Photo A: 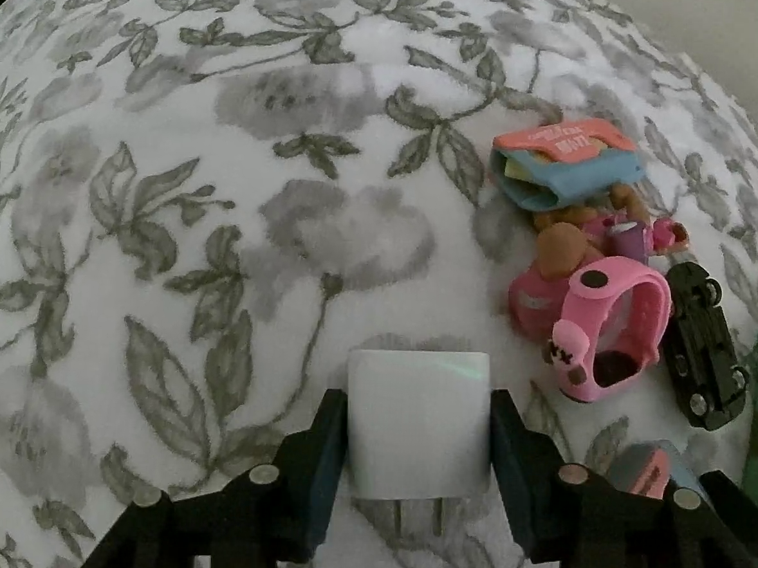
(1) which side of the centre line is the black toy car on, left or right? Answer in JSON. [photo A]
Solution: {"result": "right"}
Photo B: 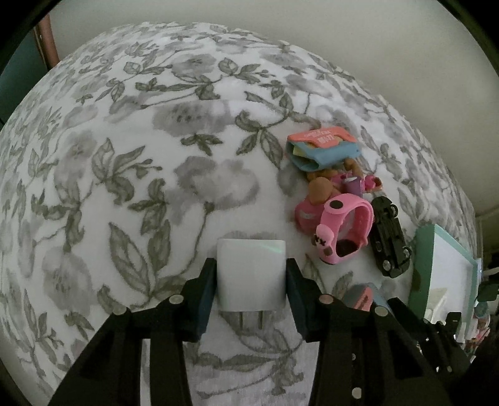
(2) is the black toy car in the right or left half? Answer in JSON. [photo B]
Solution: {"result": "right"}
